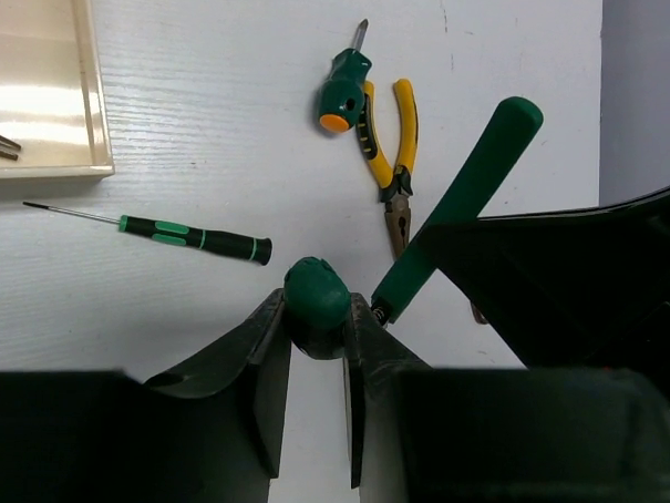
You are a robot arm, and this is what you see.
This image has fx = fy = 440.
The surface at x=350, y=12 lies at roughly 343 millimeters from the camera.
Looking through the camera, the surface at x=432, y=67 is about 393 millimeters away.
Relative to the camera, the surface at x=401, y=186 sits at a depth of 370 millimeters.
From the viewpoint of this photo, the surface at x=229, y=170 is 302 millimeters away.
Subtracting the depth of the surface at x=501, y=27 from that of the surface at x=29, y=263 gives -195 millimeters.
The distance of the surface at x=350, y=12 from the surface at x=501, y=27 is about 188 millimeters.
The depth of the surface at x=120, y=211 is 267 millimeters.
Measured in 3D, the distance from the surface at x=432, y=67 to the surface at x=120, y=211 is 292 millimeters.
